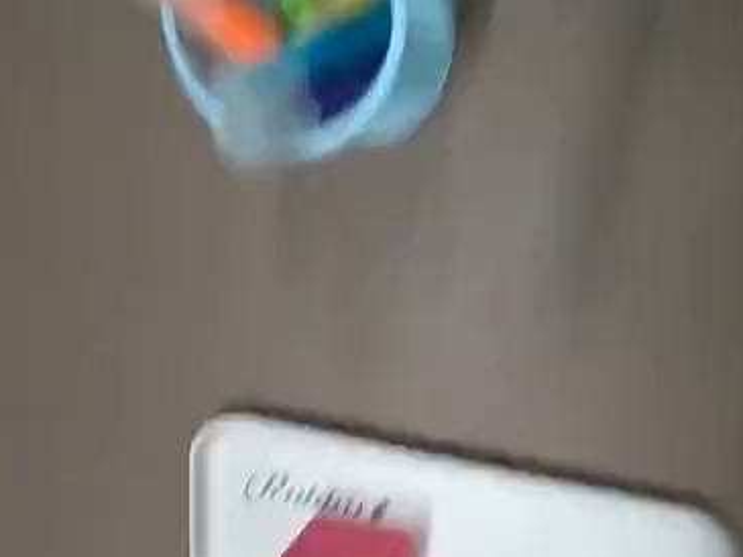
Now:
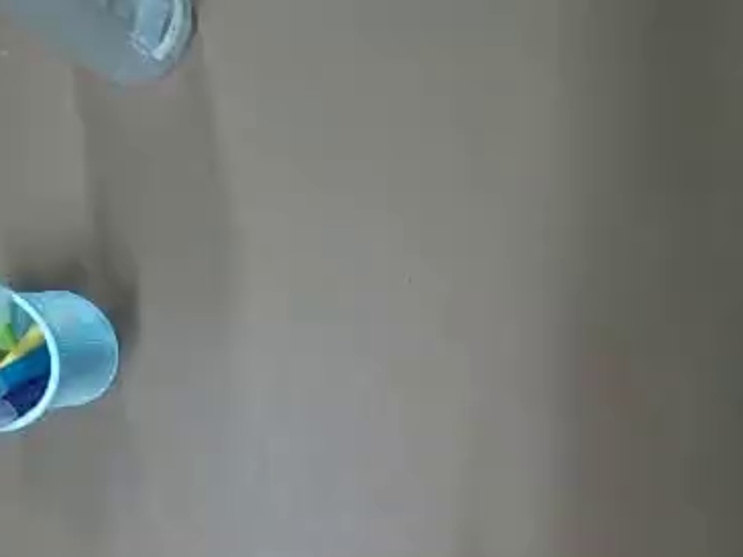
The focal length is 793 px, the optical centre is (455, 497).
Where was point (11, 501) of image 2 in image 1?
[260, 281]
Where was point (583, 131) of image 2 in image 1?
out of view
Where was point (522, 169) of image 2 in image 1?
out of view
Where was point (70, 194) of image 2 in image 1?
out of view
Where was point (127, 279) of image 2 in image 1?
out of view
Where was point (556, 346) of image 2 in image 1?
out of view
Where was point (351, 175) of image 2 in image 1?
out of view
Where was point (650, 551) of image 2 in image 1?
out of view
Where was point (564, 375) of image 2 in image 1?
out of view
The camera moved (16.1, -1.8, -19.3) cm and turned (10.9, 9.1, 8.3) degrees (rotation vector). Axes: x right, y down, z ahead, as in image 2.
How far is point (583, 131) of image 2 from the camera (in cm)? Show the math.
Same point in image 1: out of view, so can't triangulate
Depth ≈ 53.5 cm
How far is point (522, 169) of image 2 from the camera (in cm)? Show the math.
Same point in image 1: out of view, so can't triangulate
Depth ≈ 54.1 cm
